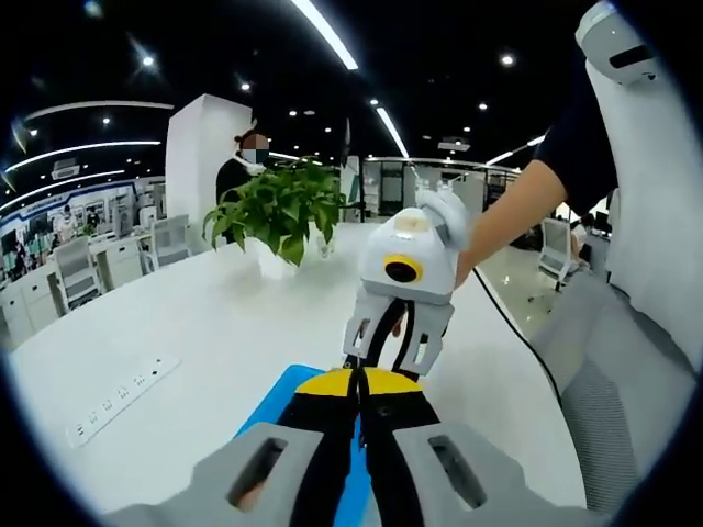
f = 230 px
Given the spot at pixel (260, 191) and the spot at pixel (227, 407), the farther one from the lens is the spot at pixel (260, 191).
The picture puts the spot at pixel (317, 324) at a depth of 0.426 m.
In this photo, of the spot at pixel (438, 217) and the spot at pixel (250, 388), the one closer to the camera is the spot at pixel (438, 217).
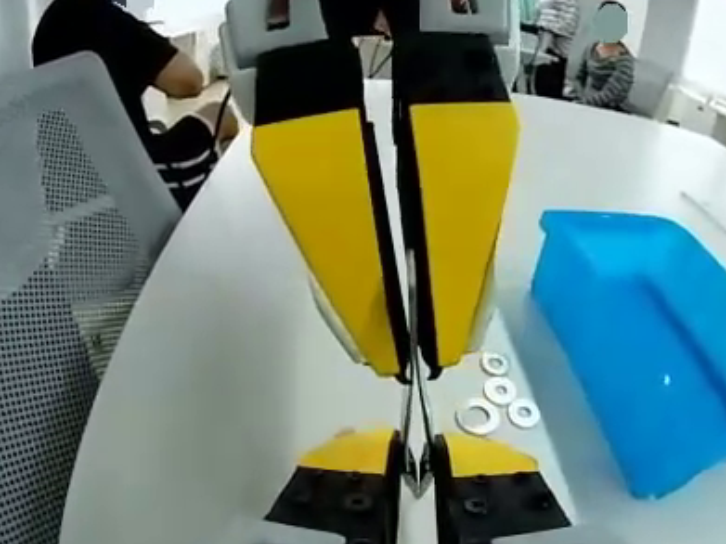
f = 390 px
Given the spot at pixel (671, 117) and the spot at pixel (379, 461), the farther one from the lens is the spot at pixel (671, 117).
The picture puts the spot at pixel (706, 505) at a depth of 0.106 m.
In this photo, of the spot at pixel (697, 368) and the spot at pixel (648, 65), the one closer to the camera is the spot at pixel (697, 368).
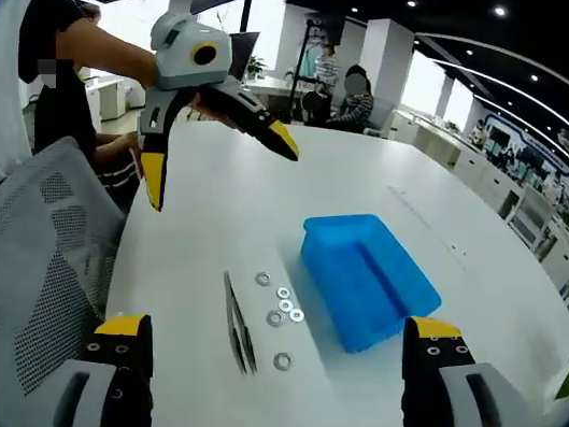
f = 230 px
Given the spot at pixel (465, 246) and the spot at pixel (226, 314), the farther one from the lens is the spot at pixel (465, 246).
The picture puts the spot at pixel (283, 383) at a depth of 0.165 m.
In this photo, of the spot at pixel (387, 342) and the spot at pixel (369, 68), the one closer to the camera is the spot at pixel (387, 342).
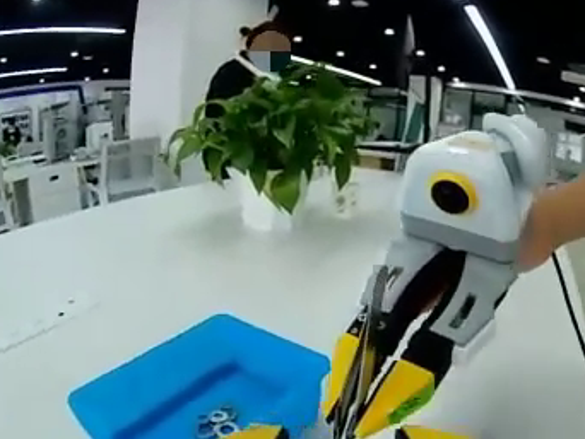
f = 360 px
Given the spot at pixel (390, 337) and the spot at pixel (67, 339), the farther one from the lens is the spot at pixel (67, 339).
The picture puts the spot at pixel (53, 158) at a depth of 2.757 m.
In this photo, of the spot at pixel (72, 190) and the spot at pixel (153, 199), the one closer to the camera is the spot at pixel (153, 199).
